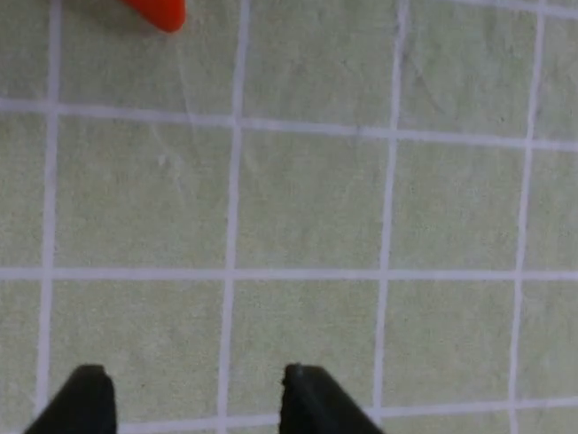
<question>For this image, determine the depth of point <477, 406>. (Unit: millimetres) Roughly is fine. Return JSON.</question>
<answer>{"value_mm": 250}</answer>
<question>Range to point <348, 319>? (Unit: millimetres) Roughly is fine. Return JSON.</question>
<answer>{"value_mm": 226}</answer>
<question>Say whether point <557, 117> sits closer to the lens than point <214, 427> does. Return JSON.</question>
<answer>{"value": false}</answer>
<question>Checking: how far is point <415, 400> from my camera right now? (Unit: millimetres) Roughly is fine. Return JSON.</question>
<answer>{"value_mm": 239}</answer>
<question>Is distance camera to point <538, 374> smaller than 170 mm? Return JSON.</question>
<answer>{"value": false}</answer>
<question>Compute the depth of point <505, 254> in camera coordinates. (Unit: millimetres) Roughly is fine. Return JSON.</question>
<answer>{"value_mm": 252}</answer>
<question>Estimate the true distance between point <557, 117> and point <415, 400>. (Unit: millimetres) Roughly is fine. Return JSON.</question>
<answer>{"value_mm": 97}</answer>
